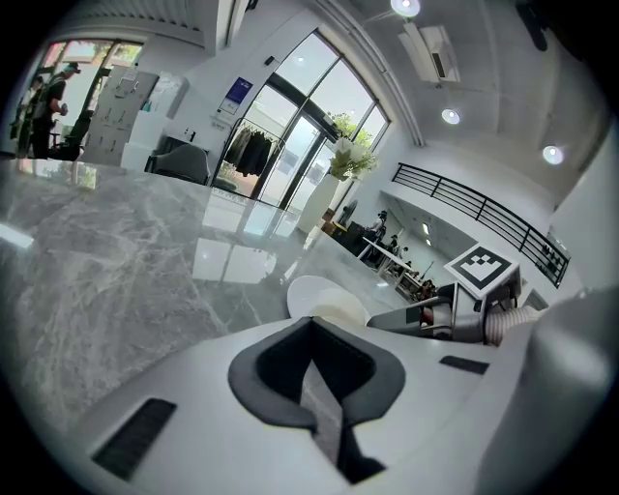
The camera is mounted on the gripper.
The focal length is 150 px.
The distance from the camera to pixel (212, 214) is 28 centimetres.
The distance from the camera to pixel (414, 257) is 593 centimetres.
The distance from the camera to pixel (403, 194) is 415 centimetres.
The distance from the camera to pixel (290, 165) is 330 centimetres.
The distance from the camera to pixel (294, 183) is 360 centimetres.
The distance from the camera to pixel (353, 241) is 441 centimetres.
